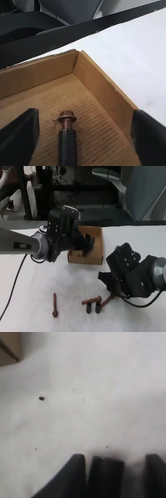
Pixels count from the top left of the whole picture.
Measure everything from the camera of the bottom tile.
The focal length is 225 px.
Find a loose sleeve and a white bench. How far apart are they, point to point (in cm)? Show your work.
Loose sleeve: at (103, 485), depth ~ 11.0 cm
White bench: at (152, 377), depth ~ 14.0 cm
Difference in the image plane ~ 6.4 cm
Depth difference = 14.0 - 11.0 = 3.0 cm
Total distance = sqrt(difference in the image plane**2 + depth difference**2) = sqrt(6.4**2 + 3.0**2) = 7.1 cm
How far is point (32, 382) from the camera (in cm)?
15.3
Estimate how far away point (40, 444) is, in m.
0.14
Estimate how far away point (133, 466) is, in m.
0.13
